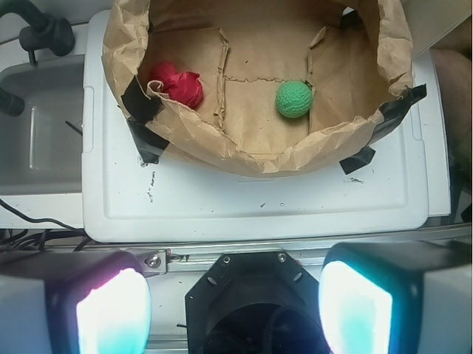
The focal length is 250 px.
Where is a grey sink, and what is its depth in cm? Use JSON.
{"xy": [37, 133], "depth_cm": 35.3}
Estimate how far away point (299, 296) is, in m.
0.242
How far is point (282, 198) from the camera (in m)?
0.282
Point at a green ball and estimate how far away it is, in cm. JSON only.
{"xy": [293, 98], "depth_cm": 25.3}
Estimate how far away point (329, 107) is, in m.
0.286
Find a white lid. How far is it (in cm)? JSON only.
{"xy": [251, 202], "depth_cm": 28.3}
